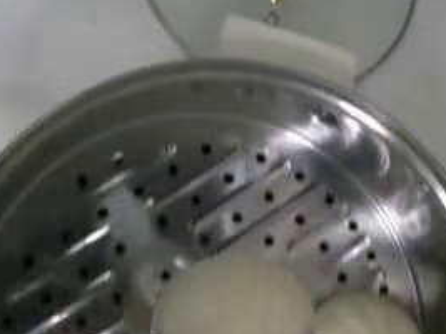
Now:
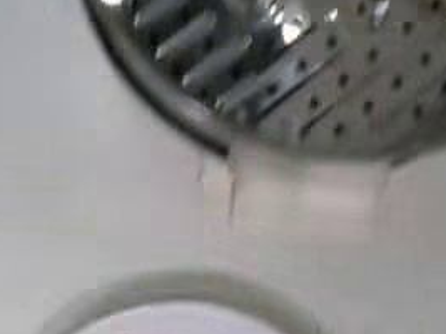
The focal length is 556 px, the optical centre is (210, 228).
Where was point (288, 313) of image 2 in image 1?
out of view
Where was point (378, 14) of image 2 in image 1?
out of view
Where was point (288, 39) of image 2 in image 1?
out of view
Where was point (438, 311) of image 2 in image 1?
out of view
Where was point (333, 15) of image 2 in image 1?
out of view
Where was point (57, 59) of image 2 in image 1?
out of view
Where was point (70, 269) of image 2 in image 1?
out of view
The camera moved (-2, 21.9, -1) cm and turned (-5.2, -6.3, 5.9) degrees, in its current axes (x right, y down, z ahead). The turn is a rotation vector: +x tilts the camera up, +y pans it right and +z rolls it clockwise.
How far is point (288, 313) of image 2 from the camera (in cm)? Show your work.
Match in image 1: out of view, so can't triangulate
Estimated depth ~ 48.5 cm
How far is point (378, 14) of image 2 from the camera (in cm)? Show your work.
Match in image 1: out of view, so can't triangulate
Estimated depth ~ 34.8 cm
